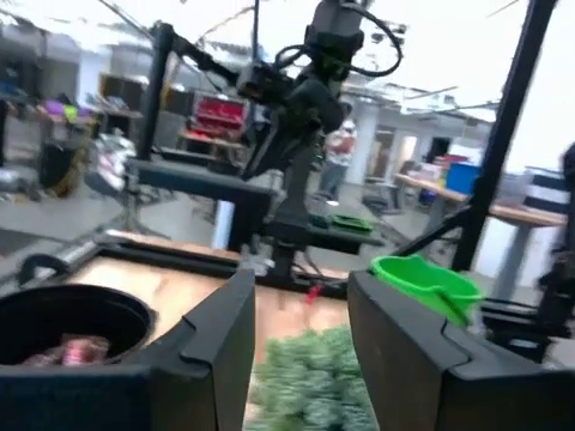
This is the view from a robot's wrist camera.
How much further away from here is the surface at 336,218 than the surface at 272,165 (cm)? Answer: 78 cm
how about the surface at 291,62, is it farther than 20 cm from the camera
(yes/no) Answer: Yes
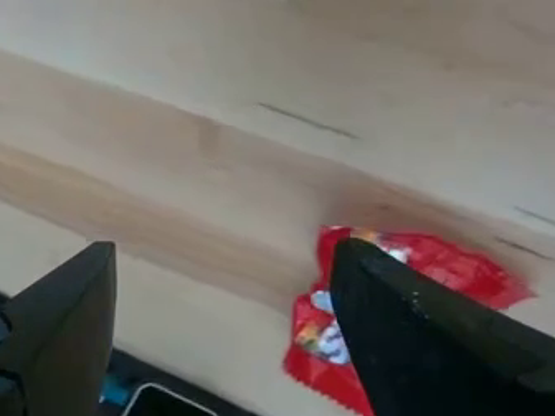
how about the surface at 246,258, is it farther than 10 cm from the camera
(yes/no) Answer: Yes
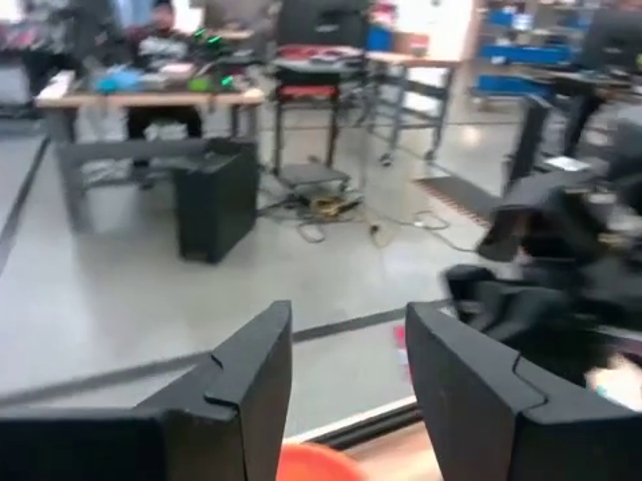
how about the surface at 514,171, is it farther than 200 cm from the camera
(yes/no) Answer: Yes
